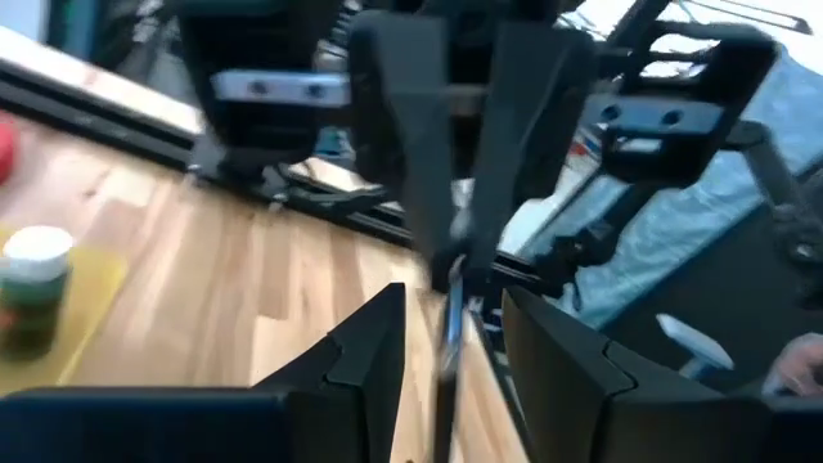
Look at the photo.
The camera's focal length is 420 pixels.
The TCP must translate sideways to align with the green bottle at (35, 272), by 23.8 cm to the left.
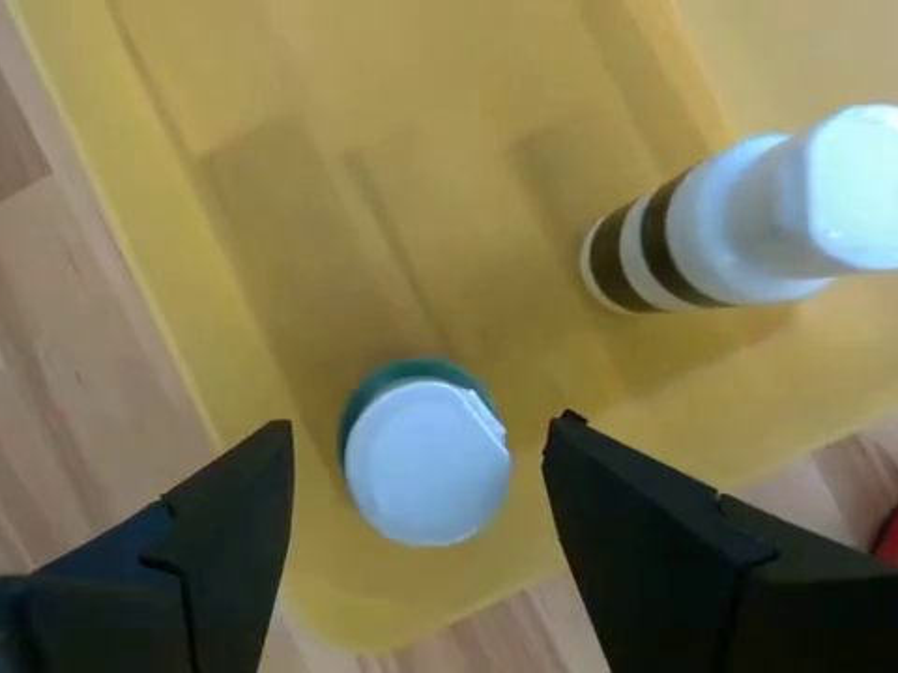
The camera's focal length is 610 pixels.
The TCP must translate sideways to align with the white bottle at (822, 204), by 6.1 cm to the right.
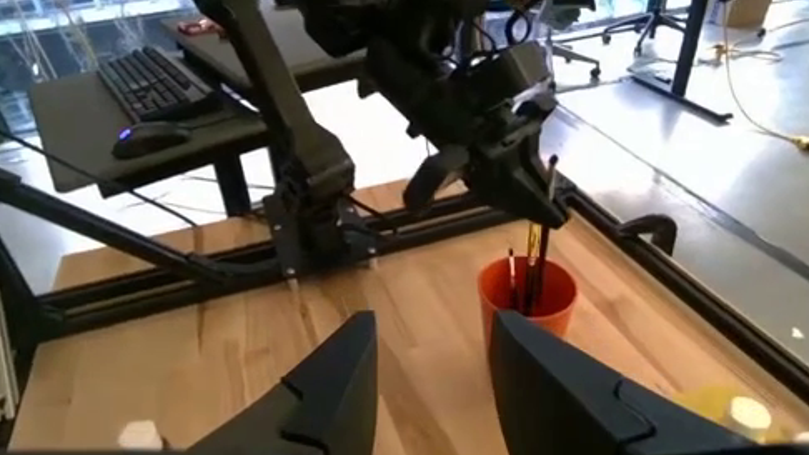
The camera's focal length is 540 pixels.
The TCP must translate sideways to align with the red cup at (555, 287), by 14.1 cm to the right.
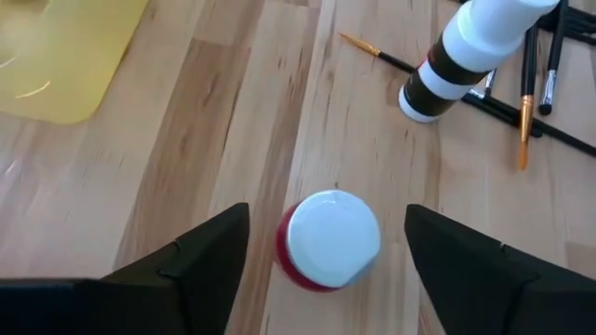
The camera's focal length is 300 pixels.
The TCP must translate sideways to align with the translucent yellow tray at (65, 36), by 13.0 cm to the left.
